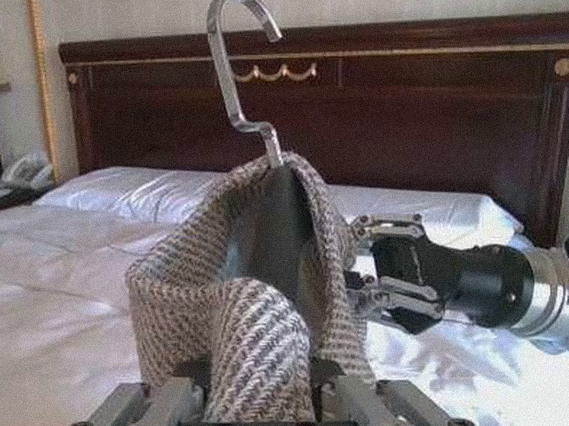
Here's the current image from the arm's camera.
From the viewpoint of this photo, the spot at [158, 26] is 2.24 m away.
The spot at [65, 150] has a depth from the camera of 2.59 m.
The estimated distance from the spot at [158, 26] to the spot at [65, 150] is 0.77 m.
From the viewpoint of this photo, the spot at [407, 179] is 1.98 m away.
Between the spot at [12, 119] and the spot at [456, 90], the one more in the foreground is the spot at [456, 90].
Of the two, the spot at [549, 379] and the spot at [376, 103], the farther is the spot at [376, 103].
